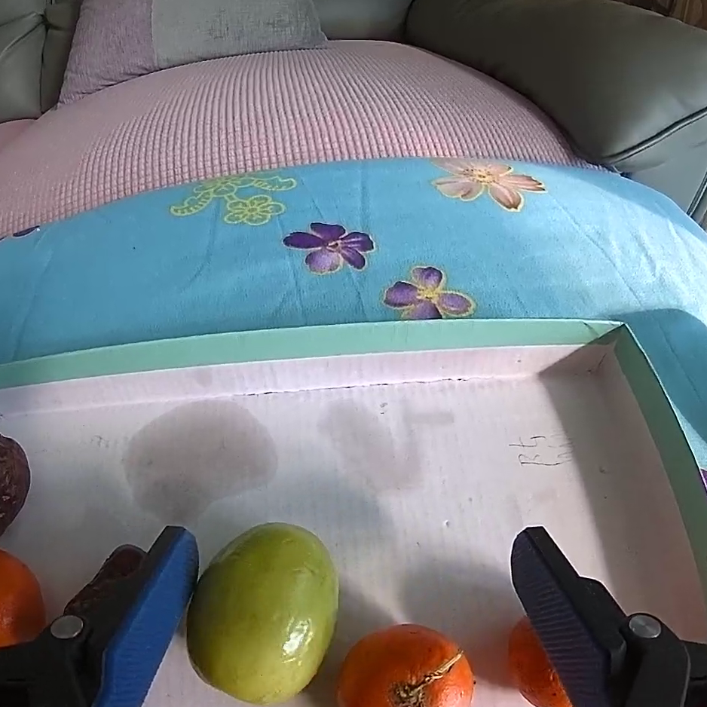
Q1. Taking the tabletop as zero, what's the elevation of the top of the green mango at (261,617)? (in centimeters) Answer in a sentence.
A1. The top of the green mango at (261,617) is 3.8 cm above the tabletop.

